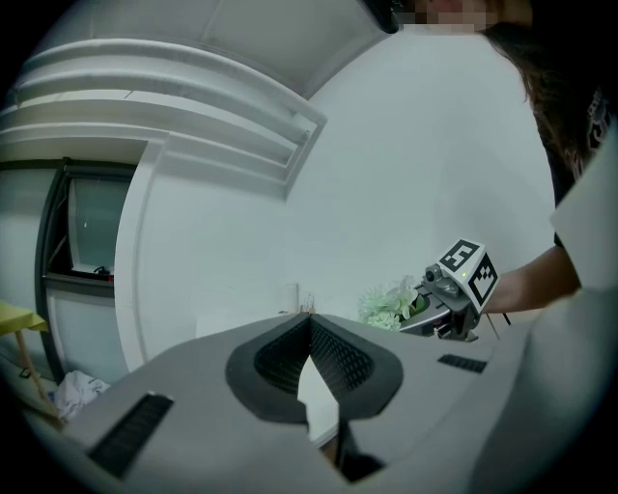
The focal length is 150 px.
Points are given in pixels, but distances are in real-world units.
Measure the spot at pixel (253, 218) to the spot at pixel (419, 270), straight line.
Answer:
I'd say 952 millimeters.
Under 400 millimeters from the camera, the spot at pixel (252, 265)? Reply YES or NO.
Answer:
NO
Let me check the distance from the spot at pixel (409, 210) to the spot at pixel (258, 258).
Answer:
Roughly 868 millimeters.
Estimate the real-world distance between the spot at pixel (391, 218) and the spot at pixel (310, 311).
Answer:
That's roughly 623 millimeters.
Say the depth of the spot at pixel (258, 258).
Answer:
929 millimeters, roughly.
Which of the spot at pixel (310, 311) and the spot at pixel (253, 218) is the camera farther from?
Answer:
I'd go with the spot at pixel (253, 218).
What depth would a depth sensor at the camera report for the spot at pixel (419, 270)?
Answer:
Estimated at 419 millimeters.
